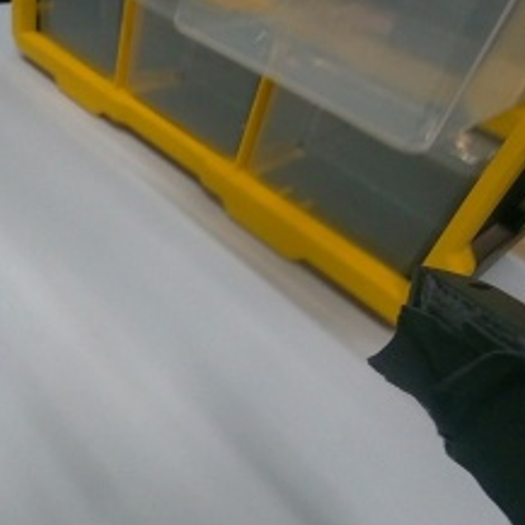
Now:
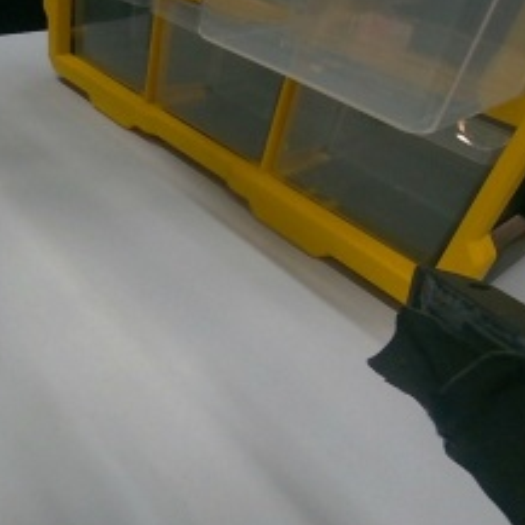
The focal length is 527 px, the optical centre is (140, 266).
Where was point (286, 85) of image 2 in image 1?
[265, 79]
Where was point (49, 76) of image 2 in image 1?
[12, 54]
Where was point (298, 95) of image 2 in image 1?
[277, 89]
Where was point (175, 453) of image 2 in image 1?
[143, 480]
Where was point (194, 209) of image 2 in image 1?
[165, 205]
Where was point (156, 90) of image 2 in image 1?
[126, 75]
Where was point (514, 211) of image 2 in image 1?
[493, 221]
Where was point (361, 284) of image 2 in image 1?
[335, 289]
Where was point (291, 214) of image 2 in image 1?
[266, 214]
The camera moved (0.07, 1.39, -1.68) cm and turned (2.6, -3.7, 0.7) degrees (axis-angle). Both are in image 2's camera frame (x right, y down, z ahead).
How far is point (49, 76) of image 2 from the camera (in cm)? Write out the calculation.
Match in image 1: (12, 54)
Lens distortion: small
With the camera's turn undone = (12, 54) rotated by (-2.6, 3.7, -0.7) degrees = (47, 85)
Shift in y = 85 - 76 = 9 px, too small to triangulate
Depth by eye ≈ 48.9 cm
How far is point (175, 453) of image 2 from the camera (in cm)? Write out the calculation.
Match in image 1: (143, 480)
Lens distortion: small
With the camera's turn undone = (143, 480) rotated by (-2.6, 3.7, -0.7) degrees = (180, 509)
Shift in y = 509 - 453 = 56 px
Pixels from centre = 509 - 266 = 243 px
Depth = (focal length * move down - pixels from centre * move ahead) / shift = (527 * 1.39 - 243 * (-1.68)) / 56 = (732.53 - (-408.24)) / 56 = 1140.77 / 56 = 20.4 cm
